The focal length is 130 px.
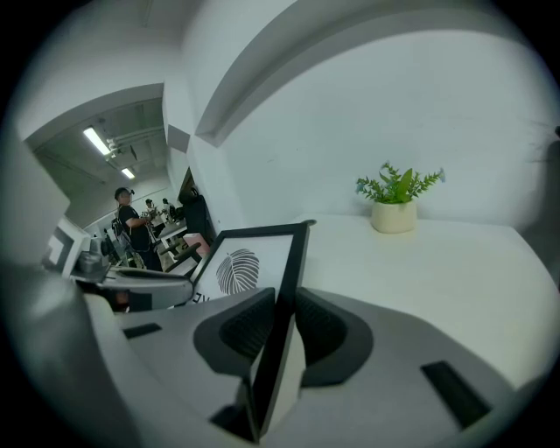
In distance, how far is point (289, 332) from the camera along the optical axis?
0.093m

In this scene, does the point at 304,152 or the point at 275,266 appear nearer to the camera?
the point at 275,266

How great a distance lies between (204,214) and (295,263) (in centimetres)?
122.5

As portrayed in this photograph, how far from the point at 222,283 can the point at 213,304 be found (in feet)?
0.262

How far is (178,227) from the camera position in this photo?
1511 mm

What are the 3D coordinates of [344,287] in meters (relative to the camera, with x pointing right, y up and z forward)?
(0.103, -0.113, 0.202)

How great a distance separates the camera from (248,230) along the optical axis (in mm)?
173

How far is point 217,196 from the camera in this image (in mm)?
992

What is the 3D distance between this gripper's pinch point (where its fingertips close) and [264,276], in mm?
27

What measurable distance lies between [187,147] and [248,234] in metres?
1.343

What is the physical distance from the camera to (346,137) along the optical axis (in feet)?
1.211

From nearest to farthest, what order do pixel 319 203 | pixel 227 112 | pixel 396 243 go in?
pixel 396 243 < pixel 319 203 < pixel 227 112

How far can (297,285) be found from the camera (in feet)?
0.373

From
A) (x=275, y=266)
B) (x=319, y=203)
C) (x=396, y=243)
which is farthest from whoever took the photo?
(x=319, y=203)

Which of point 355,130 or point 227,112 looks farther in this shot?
point 227,112

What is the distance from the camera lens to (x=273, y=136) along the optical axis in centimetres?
55.6

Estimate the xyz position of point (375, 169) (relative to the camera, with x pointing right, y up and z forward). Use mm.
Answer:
(288, 166, 351)

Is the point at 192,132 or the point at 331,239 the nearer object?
the point at 331,239

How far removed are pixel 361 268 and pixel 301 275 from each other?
17.6 centimetres

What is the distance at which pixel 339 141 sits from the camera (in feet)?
1.271

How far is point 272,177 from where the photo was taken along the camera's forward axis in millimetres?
668

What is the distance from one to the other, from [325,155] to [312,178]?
0.110 metres

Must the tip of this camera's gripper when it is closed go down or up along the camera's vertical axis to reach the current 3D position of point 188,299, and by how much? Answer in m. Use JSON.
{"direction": "down", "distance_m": 0.042}

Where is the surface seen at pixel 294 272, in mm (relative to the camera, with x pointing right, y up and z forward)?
(10, -49, 121)

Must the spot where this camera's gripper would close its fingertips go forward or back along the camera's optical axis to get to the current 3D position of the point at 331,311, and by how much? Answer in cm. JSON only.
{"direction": "back", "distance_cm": 4.3}

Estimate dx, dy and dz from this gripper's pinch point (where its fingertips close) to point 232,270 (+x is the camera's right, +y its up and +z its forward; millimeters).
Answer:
(-54, -5, 38)

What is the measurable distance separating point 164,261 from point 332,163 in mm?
3789
